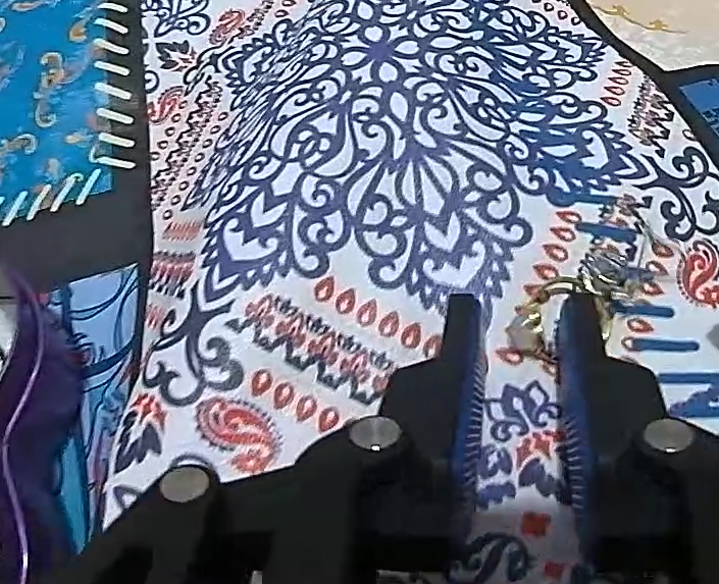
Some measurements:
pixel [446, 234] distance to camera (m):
0.137
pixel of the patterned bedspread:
[381, 72]
